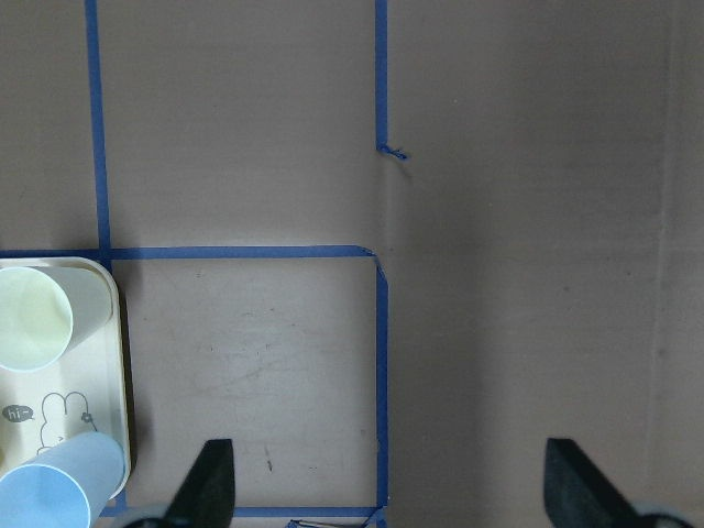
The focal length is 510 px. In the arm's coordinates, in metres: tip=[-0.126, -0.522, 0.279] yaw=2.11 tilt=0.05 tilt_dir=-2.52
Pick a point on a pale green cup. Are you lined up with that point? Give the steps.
Pale green cup: at (32, 319)
Spot straight below the gripper: (373, 312)
Gap right in the picture ≈ -0.285 m
Gap up in the picture ≈ 0.004 m
Picture right, in the arm's axes = (cos(yaw), sin(yaw)) = (cos(2.11), sin(2.11)) = (-0.513, 0.858)
Picture up, in the arm's axes = (-sin(yaw), cos(yaw)) = (-0.858, -0.513)
Move = gap right * picture right + gap up * picture up = -0.285 * (-0.513, 0.858) + 0.004 * (-0.858, -0.513) = (0.143, -0.247) m
Target = tip + move = (-0.126, -0.522) + (0.143, -0.247) = (0.017, -0.769) m
Distance to move = sqrt(0.143^2 + (-0.247)^2) = 0.285 m
Lined up (within 0.02 m)? 0.285 >= 0.02, so no
